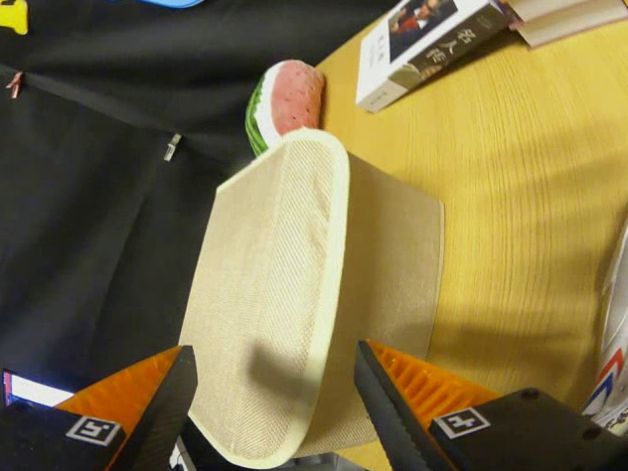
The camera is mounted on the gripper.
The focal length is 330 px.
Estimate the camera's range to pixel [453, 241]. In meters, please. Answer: 0.311 m
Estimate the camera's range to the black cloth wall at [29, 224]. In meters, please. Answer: 0.733 m
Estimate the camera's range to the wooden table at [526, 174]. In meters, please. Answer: 0.250 m
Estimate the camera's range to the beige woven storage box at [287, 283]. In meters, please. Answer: 0.203 m
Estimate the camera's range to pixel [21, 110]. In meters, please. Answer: 0.694 m
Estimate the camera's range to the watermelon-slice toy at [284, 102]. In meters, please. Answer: 0.518 m
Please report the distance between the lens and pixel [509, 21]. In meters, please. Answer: 0.217 m
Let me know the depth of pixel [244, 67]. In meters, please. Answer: 0.750 m
